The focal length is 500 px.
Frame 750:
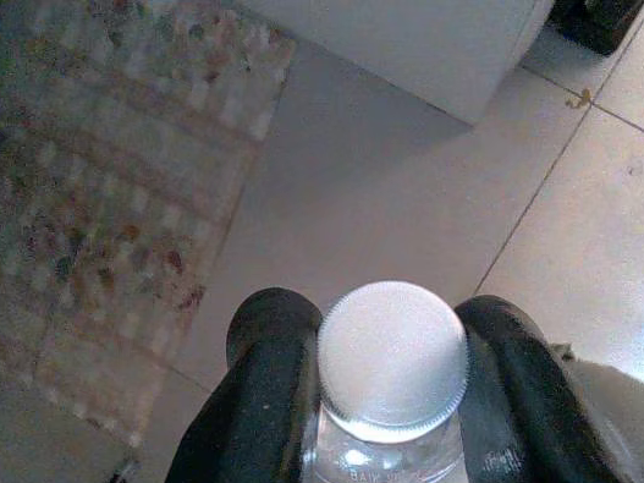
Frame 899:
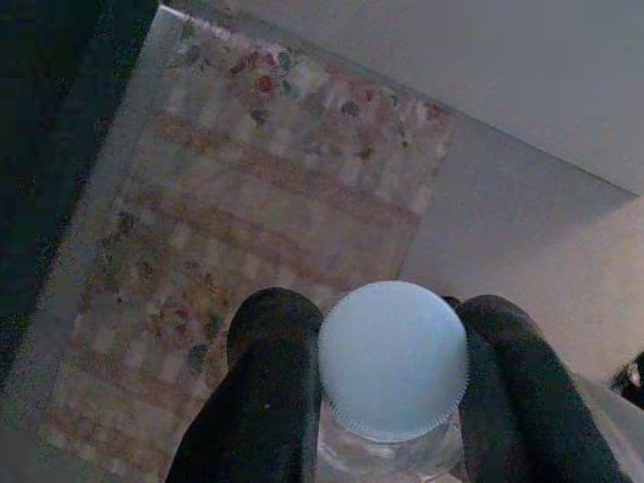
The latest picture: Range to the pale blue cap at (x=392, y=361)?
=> The camera is 8.7cm from the pale blue cap at (x=392, y=361).
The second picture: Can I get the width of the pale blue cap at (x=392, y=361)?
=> Looks like 2.6cm.
